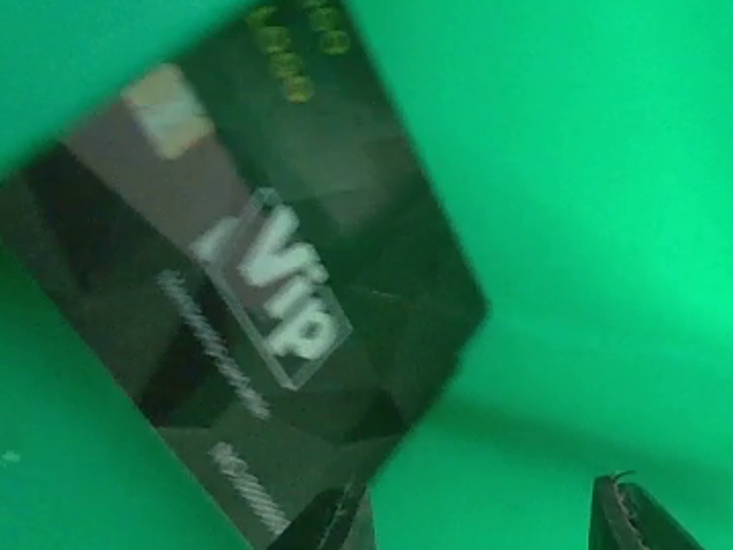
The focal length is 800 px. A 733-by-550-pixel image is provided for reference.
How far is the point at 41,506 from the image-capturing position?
11.7 centimetres

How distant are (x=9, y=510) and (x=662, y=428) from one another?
0.097 m

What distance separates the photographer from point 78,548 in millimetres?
121

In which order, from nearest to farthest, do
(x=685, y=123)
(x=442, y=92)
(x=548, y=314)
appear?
(x=685, y=123), (x=442, y=92), (x=548, y=314)

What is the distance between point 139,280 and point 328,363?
3.7 cm

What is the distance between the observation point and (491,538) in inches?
5.09

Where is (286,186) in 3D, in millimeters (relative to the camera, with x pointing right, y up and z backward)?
(-12, 14, -126)

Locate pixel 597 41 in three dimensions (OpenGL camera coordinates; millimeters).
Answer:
(30, 30, -99)

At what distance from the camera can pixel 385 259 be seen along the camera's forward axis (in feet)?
0.467

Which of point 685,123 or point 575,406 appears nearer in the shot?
point 685,123

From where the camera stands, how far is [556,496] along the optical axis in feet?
0.427

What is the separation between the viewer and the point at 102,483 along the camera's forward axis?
0.123 metres

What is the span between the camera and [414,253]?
0.482ft

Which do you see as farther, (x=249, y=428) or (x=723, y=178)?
(x=249, y=428)

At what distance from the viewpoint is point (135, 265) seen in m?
0.112

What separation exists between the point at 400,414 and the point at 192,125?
67mm

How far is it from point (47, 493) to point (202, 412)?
0.023 metres

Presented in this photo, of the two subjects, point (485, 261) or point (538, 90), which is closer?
point (538, 90)

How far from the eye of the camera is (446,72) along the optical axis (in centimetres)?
12.3

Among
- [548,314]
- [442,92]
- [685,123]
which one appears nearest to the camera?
[685,123]

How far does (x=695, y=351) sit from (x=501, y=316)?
4.2 centimetres

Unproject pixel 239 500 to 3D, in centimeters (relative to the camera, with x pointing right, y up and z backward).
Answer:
(-1.9, -3.5, -13.0)

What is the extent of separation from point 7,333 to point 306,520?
0.051 metres
